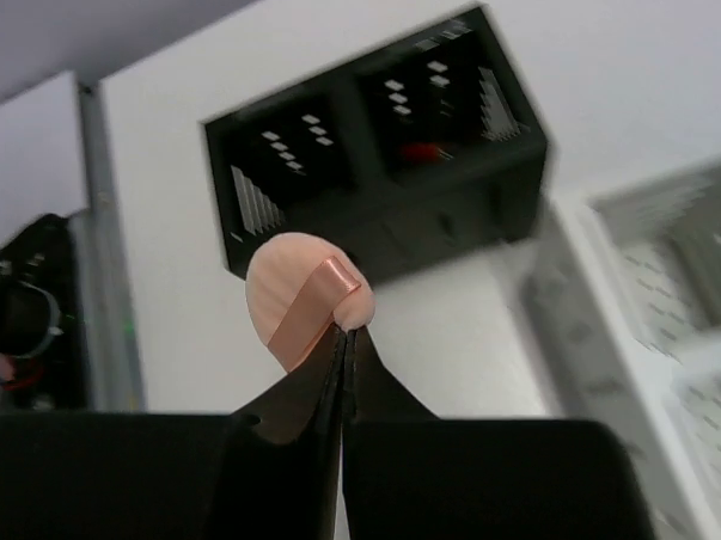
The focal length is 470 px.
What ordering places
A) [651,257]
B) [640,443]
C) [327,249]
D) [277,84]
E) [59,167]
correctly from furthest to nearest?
[59,167] → [277,84] → [651,257] → [640,443] → [327,249]

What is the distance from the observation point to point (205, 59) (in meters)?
0.509

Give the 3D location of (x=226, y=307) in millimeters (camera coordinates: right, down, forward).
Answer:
(-117, 33, 410)

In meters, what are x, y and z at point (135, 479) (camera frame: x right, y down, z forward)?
(-0.015, 0.014, 0.031)

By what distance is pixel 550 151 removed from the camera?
238 mm

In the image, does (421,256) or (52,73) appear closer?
(421,256)

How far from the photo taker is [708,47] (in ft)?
1.183

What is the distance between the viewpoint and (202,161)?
1.533ft

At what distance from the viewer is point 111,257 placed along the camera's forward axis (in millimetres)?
463

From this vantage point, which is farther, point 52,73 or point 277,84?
point 52,73

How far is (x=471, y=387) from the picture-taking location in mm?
335

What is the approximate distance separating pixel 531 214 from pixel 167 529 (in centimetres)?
31.4

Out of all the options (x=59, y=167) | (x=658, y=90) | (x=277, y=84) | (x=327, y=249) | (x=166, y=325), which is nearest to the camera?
(x=327, y=249)

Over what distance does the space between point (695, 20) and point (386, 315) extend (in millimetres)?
340

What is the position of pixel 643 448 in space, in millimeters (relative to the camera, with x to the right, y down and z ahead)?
(130, 82, 207)

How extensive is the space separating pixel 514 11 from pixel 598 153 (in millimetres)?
160

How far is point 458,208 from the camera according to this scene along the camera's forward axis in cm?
26.9

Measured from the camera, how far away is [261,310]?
0.524 ft

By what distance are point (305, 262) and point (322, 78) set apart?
181 mm

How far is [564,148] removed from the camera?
368 mm

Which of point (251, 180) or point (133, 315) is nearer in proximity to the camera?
point (251, 180)

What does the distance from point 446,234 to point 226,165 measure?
0.478 ft

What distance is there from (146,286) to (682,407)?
0.421 meters
